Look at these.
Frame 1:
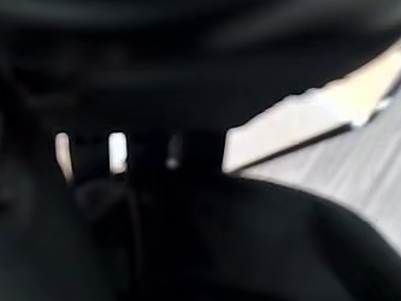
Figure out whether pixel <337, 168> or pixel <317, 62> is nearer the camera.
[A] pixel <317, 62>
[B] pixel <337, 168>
[A] pixel <317, 62>
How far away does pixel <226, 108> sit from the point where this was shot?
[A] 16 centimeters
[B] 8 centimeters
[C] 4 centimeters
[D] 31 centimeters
[B] 8 centimeters
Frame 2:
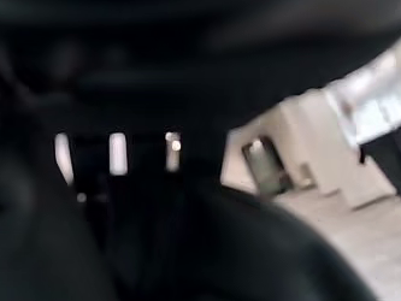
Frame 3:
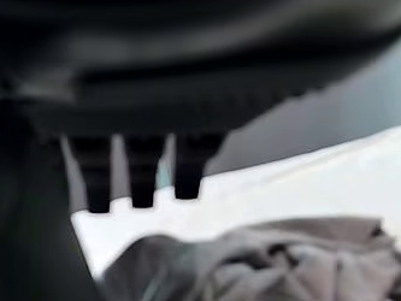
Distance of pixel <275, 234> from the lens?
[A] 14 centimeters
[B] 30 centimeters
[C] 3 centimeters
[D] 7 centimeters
[A] 14 centimeters
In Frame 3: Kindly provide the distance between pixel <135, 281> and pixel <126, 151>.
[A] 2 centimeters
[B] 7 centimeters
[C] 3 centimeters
[B] 7 centimeters
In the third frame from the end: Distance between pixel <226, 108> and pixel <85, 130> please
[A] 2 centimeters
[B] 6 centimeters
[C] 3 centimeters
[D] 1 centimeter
[C] 3 centimeters
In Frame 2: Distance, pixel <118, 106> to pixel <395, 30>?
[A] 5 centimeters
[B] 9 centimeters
[A] 5 centimeters
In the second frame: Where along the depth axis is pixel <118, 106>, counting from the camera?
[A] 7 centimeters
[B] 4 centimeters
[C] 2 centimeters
[A] 7 centimeters
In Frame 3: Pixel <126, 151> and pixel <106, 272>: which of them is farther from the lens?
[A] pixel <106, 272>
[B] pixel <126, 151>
[A] pixel <106, 272>
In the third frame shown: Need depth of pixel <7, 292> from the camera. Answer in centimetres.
6 centimeters
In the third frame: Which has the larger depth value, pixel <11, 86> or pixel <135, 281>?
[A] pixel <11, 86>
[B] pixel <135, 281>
[B] pixel <135, 281>
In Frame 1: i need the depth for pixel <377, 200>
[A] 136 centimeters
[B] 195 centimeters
[A] 136 centimeters
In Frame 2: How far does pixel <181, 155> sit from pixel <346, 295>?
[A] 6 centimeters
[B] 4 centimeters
[A] 6 centimeters
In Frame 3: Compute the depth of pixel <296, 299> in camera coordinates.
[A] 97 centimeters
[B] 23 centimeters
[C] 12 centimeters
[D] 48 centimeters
[C] 12 centimeters
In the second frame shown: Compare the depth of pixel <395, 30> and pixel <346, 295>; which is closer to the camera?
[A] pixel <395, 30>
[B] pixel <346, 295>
[A] pixel <395, 30>
